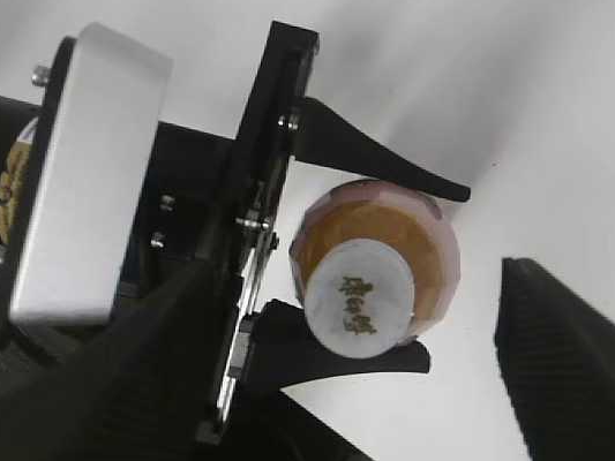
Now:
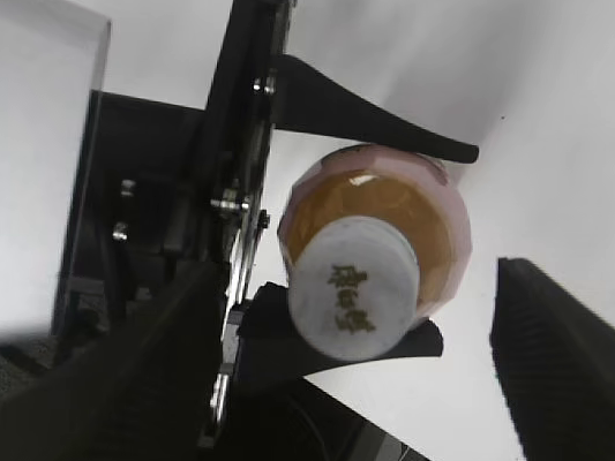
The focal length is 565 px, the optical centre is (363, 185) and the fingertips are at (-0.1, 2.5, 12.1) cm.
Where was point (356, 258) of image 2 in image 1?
[364, 272]
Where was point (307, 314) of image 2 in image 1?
[320, 316]
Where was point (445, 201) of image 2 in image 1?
[439, 233]
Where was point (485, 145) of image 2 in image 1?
[476, 188]
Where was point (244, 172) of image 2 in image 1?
[265, 196]
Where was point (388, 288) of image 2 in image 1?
[389, 298]
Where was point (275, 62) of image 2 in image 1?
[297, 103]
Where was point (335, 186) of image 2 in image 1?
[344, 213]
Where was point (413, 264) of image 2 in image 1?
[410, 282]
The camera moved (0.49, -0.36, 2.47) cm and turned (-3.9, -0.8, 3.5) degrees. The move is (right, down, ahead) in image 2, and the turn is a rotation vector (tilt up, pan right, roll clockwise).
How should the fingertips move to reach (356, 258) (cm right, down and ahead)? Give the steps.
Same point in image 1: (364, 272)
Lens distortion: small
Corrected for the turn = (364, 272) rotated by (3.9, 0.8, -3.5) degrees = (376, 233)
Disparity in y = 233 − 258 = -25 px
Pixels from centre = 233 − 185 = 48 px
Depth = (focal length × move down − pixels from centre × move ahead) / disparity = (565 × (-0.36) − 48 × 2.47) / (-25) = (-203.4 − 118.56) / (-25) = -321.96 / (-25) = 12.9 cm
Right of the camera = (x − centre x) × depth / focal length = (356 − 363) × 12.9 / 565 = -0.2 cm
Down from the camera = (y − centre y) × depth / focal length = (258 − 185) × 12.9 / 565 = 1.7 cm
Offset = (right, down, depth) − fingertips = (-0.2, 1.7, 12.9) − (-0.1, 2.5, 12.1) = (-0.1, -0.8, 0.8) cm
Between the fingers? maybe
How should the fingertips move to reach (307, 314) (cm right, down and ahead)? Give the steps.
Same point in image 1: (320, 316)
Lens distortion: small
Corrected for the turn = (320, 316) rotated by (3.9, 0.8, -3.5) degrees = (335, 278)
Disparity in y = 278 − 314 = -36 px
Pixels from centre = 278 − 185 = 93 px
Depth = (focal length × move down − pixels from centre × move ahead) / disparity = (565 × (-0.36) − 93 × 2.47) / (-36) = (-203.4 − 229.71) / (-36) = -433.11 / (-36) = 12.0 cm
Right of the camera = (x − centre x) × depth / focal length = (307 − 363) × 12.0 / 565 = -1.2 cm
Down from the camera = (y − centre y) × depth / focal length = (314 − 185) × 12.0 / 565 = 2.7 cm
Offset = (right, down, depth) − fingertips = (-1.2, 2.7, 12.0) − (-0.1, 2.5, 12.1) = (-1.1, 0.2, -0.1) cm
Between the fingers? yes
